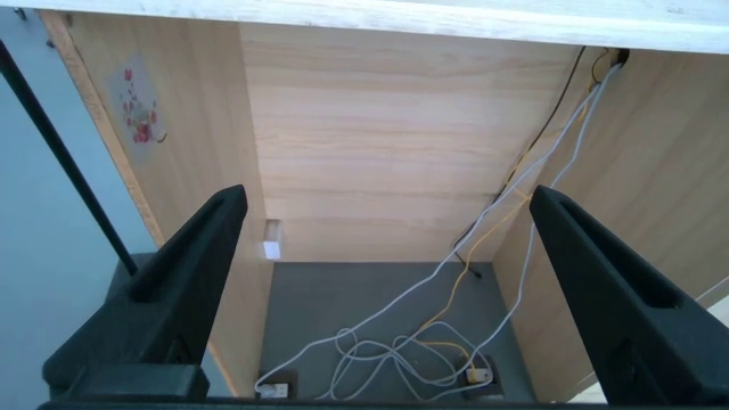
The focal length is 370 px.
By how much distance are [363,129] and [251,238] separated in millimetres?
346

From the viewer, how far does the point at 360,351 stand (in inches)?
41.19

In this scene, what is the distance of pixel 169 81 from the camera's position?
39.2cm

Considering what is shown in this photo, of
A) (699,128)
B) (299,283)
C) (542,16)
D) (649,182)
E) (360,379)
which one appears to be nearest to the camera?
(542,16)

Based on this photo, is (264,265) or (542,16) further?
(264,265)

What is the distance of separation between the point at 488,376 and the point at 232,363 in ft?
2.182

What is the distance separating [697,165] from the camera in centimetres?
60.8

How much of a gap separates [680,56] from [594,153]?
222 millimetres

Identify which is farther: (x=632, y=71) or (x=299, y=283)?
(x=299, y=283)

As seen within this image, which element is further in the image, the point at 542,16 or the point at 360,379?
the point at 360,379

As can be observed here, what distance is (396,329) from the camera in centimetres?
109.4

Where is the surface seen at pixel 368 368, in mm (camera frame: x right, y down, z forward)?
(14, 389, 1024)

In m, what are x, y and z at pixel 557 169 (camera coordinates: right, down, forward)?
(0.463, -0.120, 0.927)

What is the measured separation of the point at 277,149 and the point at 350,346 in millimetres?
551

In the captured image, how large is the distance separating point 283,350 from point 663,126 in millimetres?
952

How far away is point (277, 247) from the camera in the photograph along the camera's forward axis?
1.005m

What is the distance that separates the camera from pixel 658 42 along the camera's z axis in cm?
24.9

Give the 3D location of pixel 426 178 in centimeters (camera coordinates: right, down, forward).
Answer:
(16.0, -10.3, 98.5)

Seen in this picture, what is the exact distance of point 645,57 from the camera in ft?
2.306

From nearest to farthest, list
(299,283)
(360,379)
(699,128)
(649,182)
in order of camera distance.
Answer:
(699,128), (649,182), (360,379), (299,283)

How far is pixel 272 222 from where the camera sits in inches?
40.79

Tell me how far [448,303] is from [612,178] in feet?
1.838

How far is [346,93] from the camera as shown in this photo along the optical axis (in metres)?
0.798
